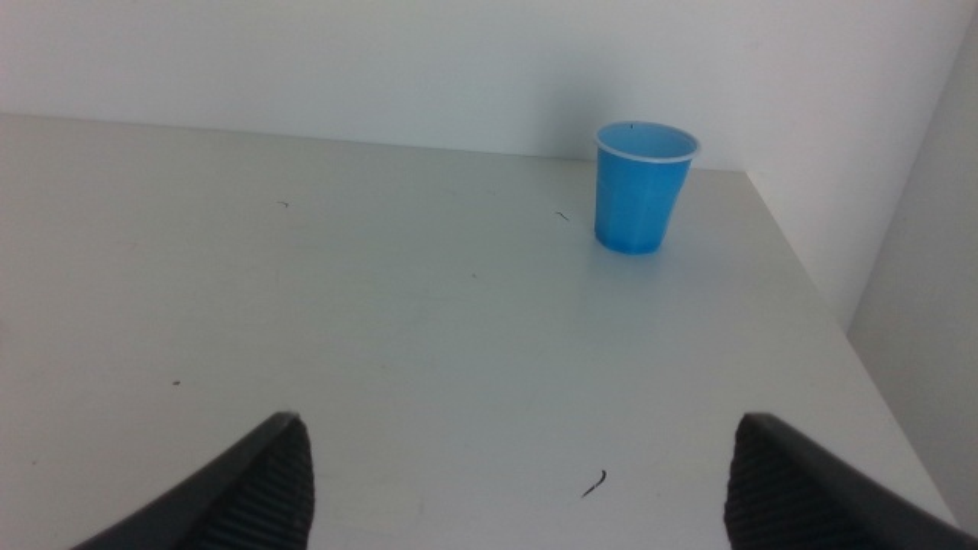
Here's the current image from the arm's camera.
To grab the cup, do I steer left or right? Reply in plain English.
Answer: For the cup, it's right.
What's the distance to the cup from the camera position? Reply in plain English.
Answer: It's 45.2 cm away.
